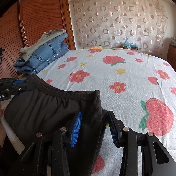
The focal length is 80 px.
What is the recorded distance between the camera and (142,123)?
99 millimetres

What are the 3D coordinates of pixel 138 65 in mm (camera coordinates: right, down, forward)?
(154, -73, 219)

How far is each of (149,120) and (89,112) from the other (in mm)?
98

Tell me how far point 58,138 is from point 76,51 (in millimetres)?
383

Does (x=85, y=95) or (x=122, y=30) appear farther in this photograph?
(x=122, y=30)

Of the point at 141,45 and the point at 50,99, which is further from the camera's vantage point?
the point at 141,45

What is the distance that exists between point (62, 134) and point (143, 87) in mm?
169

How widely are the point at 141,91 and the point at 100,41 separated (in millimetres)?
1999

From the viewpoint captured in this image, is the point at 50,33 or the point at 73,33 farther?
the point at 73,33

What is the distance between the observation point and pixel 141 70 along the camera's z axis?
0.195 m

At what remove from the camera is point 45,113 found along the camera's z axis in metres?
0.134

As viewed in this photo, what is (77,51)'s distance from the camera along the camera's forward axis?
1.226 ft

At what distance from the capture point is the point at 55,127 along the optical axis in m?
0.114

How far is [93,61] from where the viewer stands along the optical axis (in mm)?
267

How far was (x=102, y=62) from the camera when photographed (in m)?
0.250

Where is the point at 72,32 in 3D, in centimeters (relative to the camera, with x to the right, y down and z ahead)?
(-41.5, -143.8, 183.9)

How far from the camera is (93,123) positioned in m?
0.111

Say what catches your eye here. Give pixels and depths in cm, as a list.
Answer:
- strawberry-print sheet (135, 81): 16.8 cm
